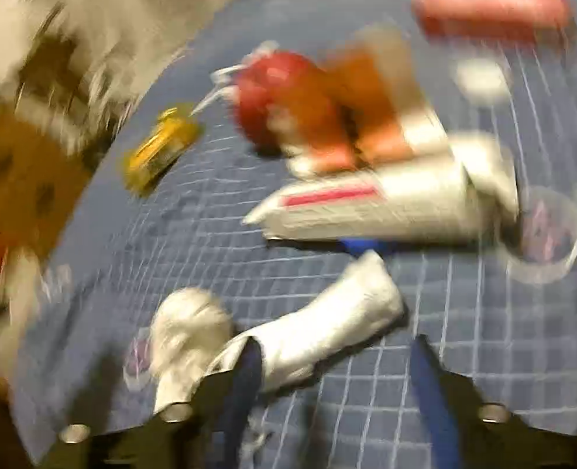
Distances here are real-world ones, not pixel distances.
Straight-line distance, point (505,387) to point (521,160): 13.8 cm.
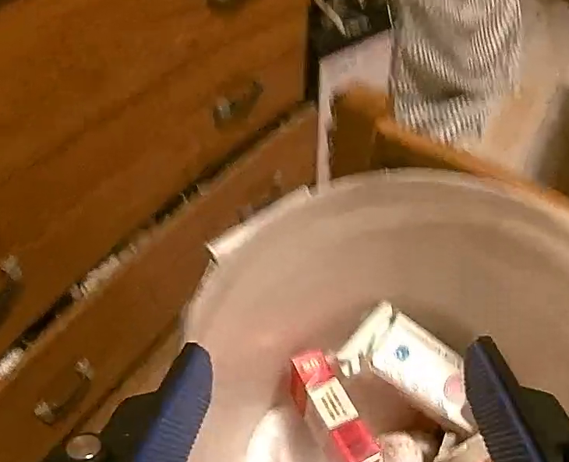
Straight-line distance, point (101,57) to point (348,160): 29.4 cm.
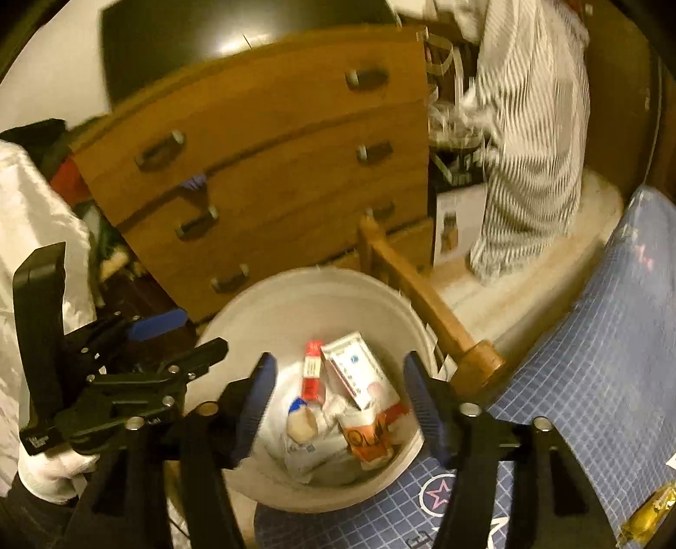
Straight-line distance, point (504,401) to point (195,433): 25.8 cm.
